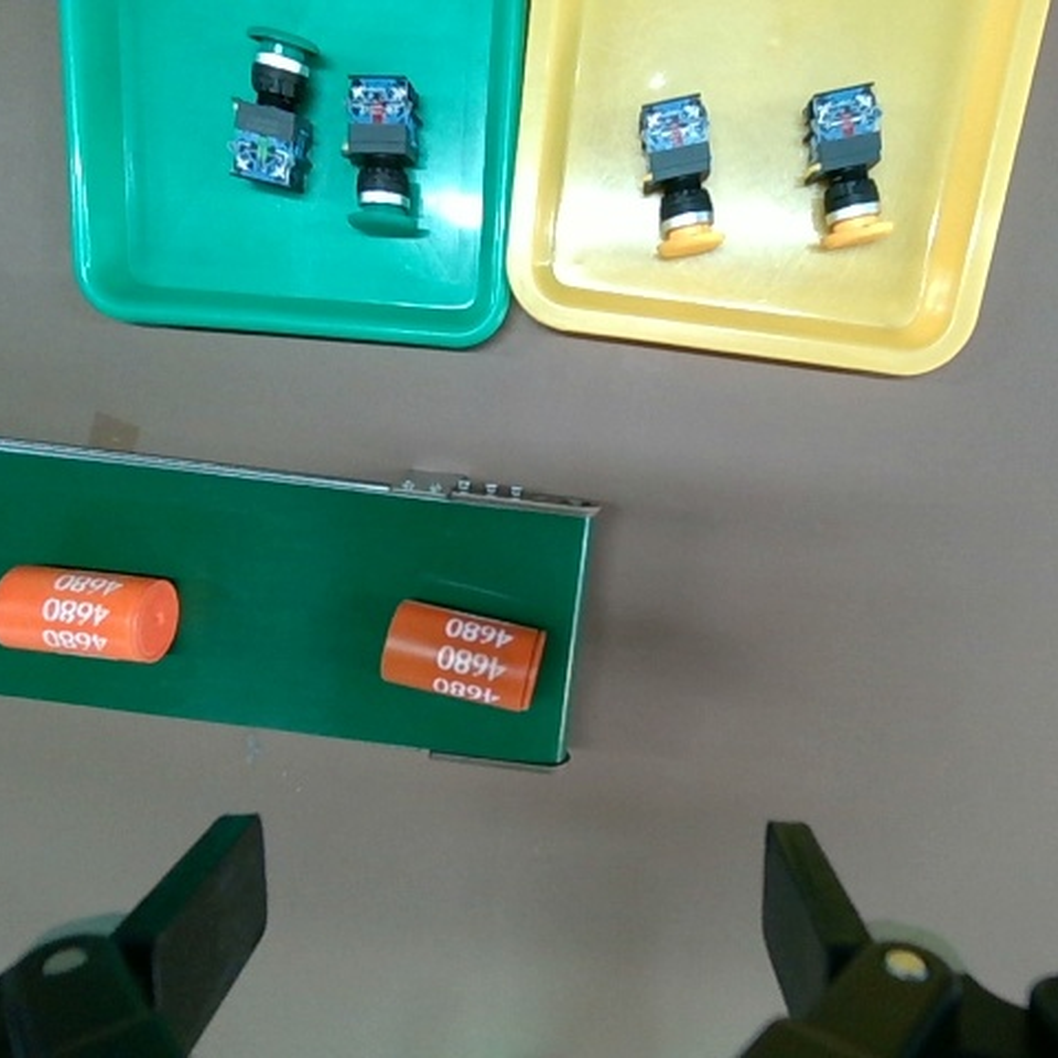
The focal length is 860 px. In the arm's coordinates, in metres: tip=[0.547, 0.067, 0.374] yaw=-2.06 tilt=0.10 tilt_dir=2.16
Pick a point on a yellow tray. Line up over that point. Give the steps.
Yellow tray: at (889, 307)
Where the gripper would land: (578, 527)
Offset right in the image: about 0.182 m
Offset up in the image: about 0.120 m
Image right, in the arm's axes = (cos(yaw), sin(yaw)) = (cos(-2.06), sin(-2.06)) = (-0.470, -0.883)
Image up, in the arm's axes = (-sin(yaw), cos(yaw)) = (0.883, -0.470)
Move = offset right * image right + offset up * image up = 0.182 * (-0.470, -0.883) + 0.120 * (0.883, -0.470) = (0.020, -0.217) m
Goal = tip + move = (0.547, 0.067) + (0.020, -0.217) = (0.567, -0.150) m
Length of the move = sqrt(0.020^2 + (-0.217)^2) = 0.218 m
Lined up before the move (within 0.02 m)? 0.218 >= 0.02, so no
